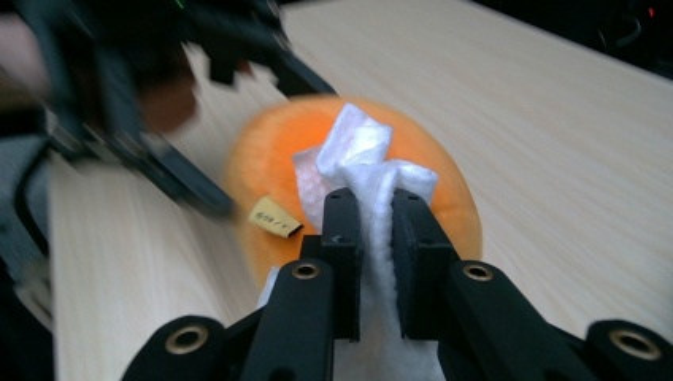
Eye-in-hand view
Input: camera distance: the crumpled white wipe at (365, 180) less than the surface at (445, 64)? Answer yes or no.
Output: Yes.
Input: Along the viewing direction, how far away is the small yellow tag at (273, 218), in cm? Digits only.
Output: 11.1
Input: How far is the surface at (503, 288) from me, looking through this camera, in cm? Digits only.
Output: 6.2
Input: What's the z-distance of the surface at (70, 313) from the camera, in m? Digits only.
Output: 0.199
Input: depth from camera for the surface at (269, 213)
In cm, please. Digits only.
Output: 11.6
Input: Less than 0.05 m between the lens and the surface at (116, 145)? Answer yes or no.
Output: No.
